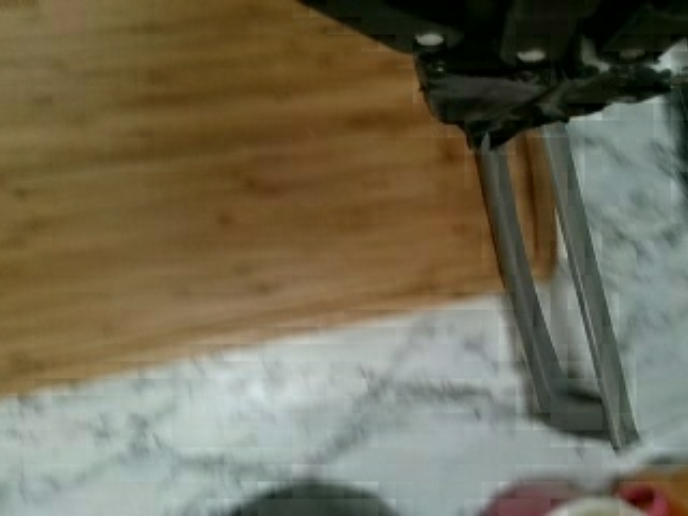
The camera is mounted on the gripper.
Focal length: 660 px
depth of the spot at pixel x=474, y=456
Answer:
roughly 46 cm
What is the depth value of the spot at pixel x=130, y=261?
Answer:
roughly 42 cm
Taking depth into account, what's the distance between the spot at pixel x=474, y=456 and the spot at pixel x=439, y=433?
Answer:
roughly 3 cm
How far from the camera would you say the spot at pixel x=439, y=433 is?
Answer:
roughly 46 cm
Please report the distance between the lens and the spot at pixel x=52, y=340.
Answer:
roughly 41 cm
From this vantage point, how far off is the spot at pixel x=379, y=383?
Answer:
roughly 46 cm
How far off is the spot at pixel x=52, y=355 from the spot at pixel x=130, y=261?
Answer:
roughly 7 cm
Is distance camera to the spot at pixel x=474, y=211 smaller than 23 cm?
Answer:
no
